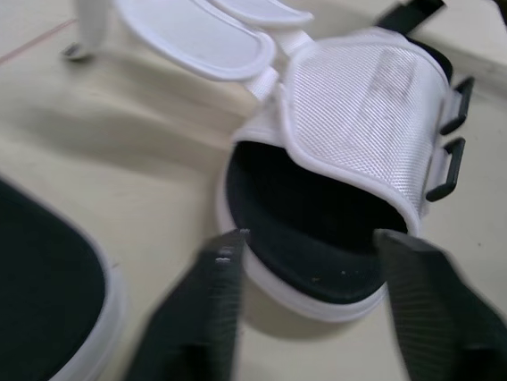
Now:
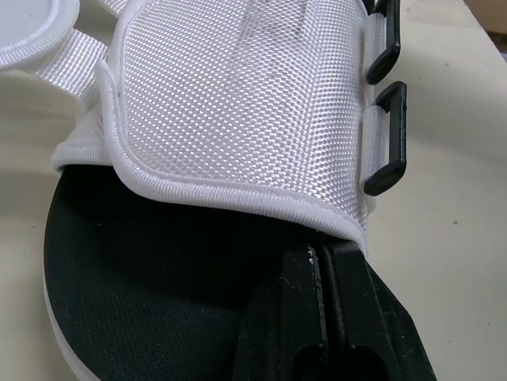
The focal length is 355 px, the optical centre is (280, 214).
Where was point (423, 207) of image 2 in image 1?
[454, 239]
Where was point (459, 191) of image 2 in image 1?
[483, 236]
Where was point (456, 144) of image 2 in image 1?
[490, 203]
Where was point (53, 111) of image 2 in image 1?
[213, 112]
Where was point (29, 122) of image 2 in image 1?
[198, 116]
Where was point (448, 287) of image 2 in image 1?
hidden
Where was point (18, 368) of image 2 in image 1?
[195, 258]
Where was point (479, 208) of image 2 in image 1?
[495, 251]
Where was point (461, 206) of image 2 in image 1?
[482, 246]
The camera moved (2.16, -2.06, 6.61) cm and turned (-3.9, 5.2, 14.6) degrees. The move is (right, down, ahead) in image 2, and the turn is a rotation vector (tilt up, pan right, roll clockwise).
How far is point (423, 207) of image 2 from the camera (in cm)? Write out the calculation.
Same point in image 1: (454, 239)
Lens distortion: small
With the camera's turn undone = (454, 239) rotated by (3.9, -5.2, -14.6) degrees = (414, 176)
Shift in y = 176 - 207 = -31 px
Pixels from centre = 176 - 214 = -38 px
Depth = (focal length * move down - pixels from centre * move ahead) / shift = (355 * (-2.06) - (-38) * 6.61) / (-31) = (-731.3 - (-251.18)) / (-31) = -480.12 / (-31) = 15.5 cm
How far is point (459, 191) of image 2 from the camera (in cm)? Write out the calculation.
Same point in image 1: (483, 236)
Lens distortion: small
With the camera's turn undone = (483, 236) rotated by (3.9, -5.2, -14.6) degrees = (439, 166)
Shift in y = 166 - 191 = -25 px
Pixels from centre = 166 - 214 = -48 px
Depth = (focal length * move down - pixels from centre * move ahead) / shift = (355 * (-2.06) - (-48) * 6.61) / (-25) = (-731.3 - (-317.28)) / (-25) = -414.02 / (-25) = 16.6 cm
